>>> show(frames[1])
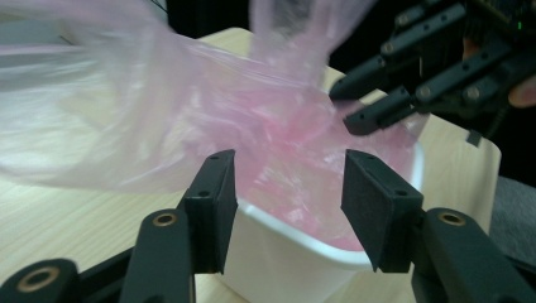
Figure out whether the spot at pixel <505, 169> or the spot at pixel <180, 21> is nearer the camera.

The spot at pixel <505, 169> is in front.

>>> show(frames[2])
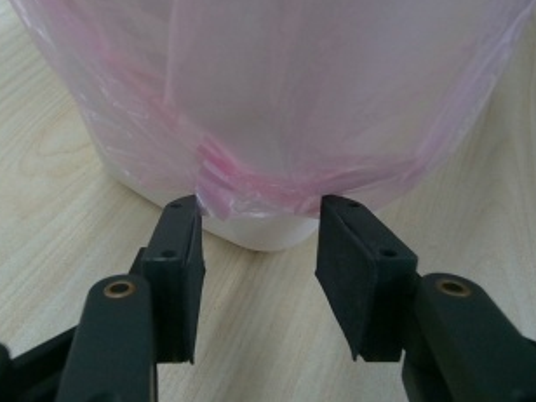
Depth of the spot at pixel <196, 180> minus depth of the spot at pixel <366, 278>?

The gap is 0.033 meters.

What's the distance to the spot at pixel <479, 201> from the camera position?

It's 0.186 meters away.

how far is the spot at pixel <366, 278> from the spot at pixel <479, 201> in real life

About 0.135 meters.

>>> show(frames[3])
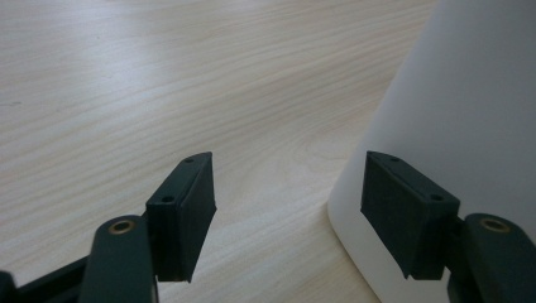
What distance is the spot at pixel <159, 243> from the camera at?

Maybe 0.072 meters.

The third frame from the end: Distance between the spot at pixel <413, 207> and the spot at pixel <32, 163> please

Roughly 0.390 meters.

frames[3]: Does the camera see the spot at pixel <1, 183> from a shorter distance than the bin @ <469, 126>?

no

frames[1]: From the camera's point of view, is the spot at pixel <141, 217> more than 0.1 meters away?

yes

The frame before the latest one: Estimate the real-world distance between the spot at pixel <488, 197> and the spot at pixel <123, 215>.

approx 0.168 meters

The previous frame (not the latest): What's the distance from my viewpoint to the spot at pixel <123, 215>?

Approximately 0.155 meters.

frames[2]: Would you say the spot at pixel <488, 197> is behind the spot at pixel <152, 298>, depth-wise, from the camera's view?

yes

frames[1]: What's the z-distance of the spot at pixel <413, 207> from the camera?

Estimated at 0.070 meters.

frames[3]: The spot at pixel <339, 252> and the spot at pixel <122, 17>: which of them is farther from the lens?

Looks like the spot at pixel <122, 17>.

